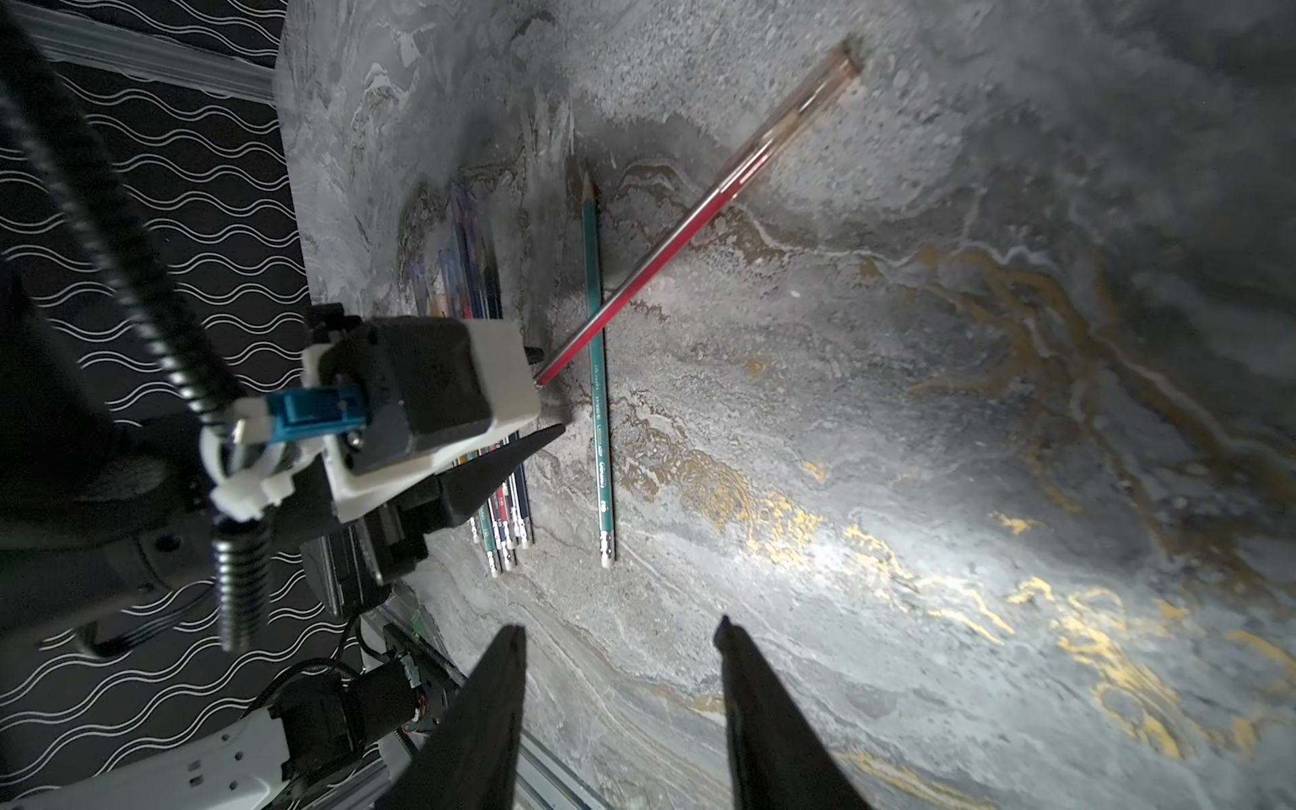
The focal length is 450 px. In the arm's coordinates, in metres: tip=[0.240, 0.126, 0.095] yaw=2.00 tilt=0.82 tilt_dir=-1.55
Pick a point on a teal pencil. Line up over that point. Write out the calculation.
Teal pencil: at (587, 195)
Where the gripper would land: (810, 521)
Gap right in the picture ≈ -0.111 m
Gap up in the picture ≈ 0.117 m
Picture right, in the arm's axes = (cos(yaw), sin(yaw)) = (cos(2.00), sin(2.00)) = (-0.416, 0.909)
Picture up, in the arm's axes = (-sin(yaw), cos(yaw)) = (-0.909, -0.416)
Move = gap right × picture right + gap up × picture up = -0.111 × (-0.416, 0.909) + 0.117 × (-0.909, -0.416) = (-0.060, -0.150) m
Target = tip + move = (0.240, 0.126) + (-0.060, -0.150) = (0.180, -0.024) m
Distance to move = √((-0.060)² + (-0.150)²) = 0.162 m
Lined up before the move (within 0.02 m)? 0.162 ≥ 0.02, so no
